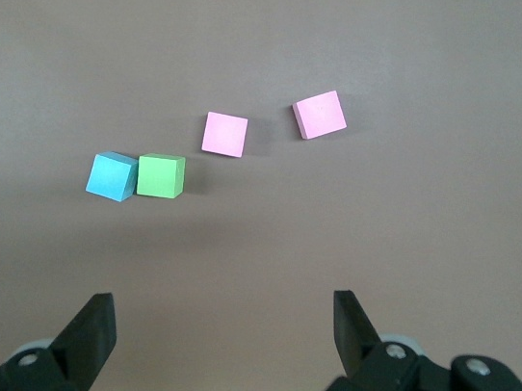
<question>The light pink block @ (319, 114) less wide than 0.2 meters? (Y/N)</question>
<answer>Y</answer>
<question>Find the true width of the blue block @ (114, 174). Answer in meters.</question>
<answer>About 0.068 meters</answer>
<question>Estimate the real-world distance between the green foam cube @ (161, 171) and the light pink block @ (319, 114). Answer in meters.</question>
<answer>About 0.256 meters</answer>
